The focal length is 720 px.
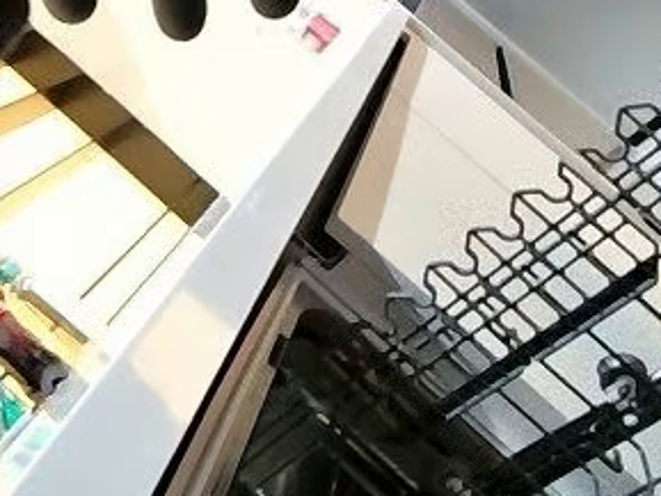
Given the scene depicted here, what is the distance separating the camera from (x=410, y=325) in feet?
2.051

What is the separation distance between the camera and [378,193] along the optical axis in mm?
772

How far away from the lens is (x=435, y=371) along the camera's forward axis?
2.022 ft

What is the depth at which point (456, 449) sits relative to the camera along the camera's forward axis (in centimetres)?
62.1
